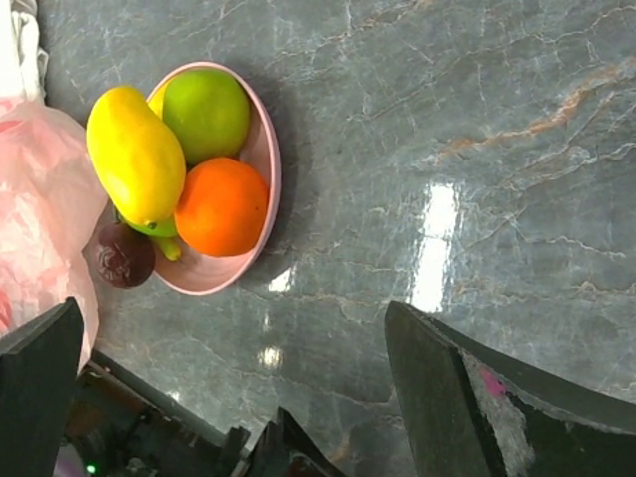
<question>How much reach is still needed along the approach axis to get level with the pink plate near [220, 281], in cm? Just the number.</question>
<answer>19.2</answer>
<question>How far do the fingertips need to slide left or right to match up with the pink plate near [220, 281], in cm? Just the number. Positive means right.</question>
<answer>-1.4</answer>
